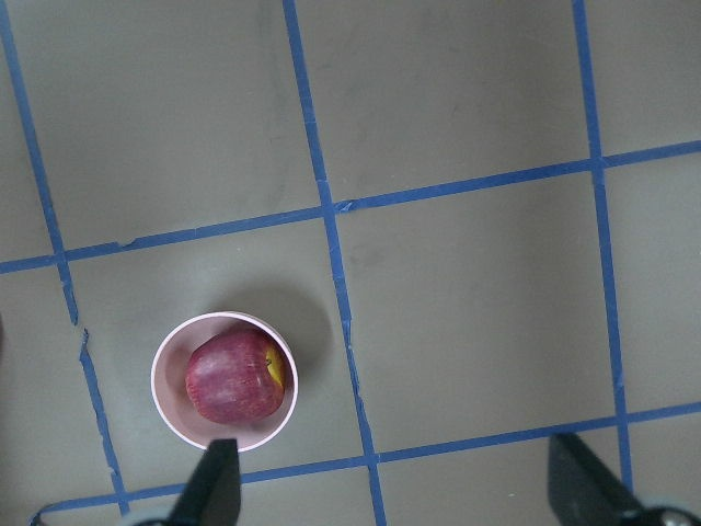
### In a straight line, how far is the apple from the fingertips?
262 mm

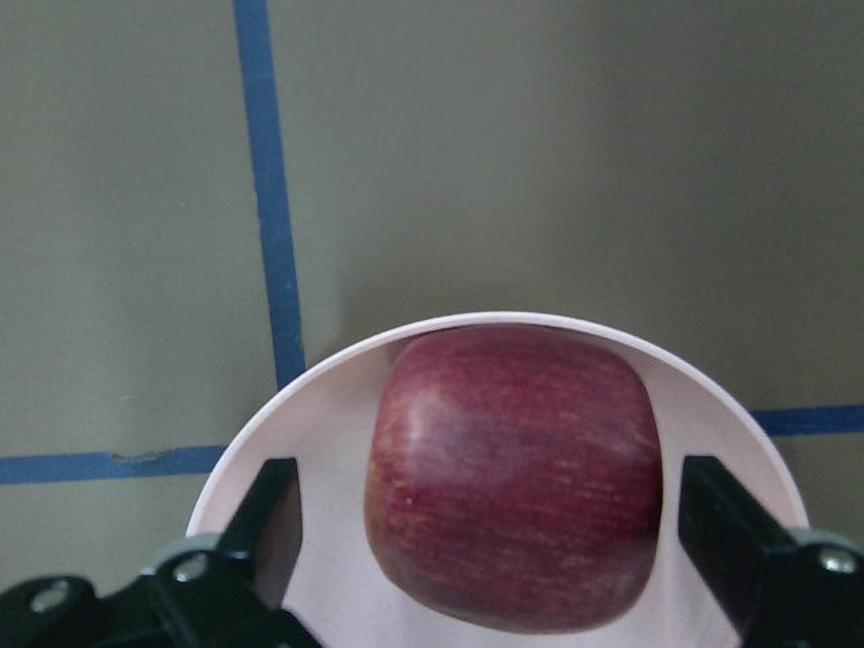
### In a straight line, how far is the apple from the fingertips?
29 mm

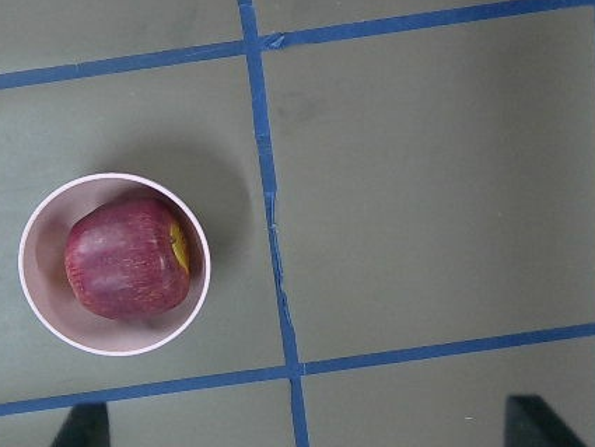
### In a straight line, how far is the apple from the fingertips?
248 mm

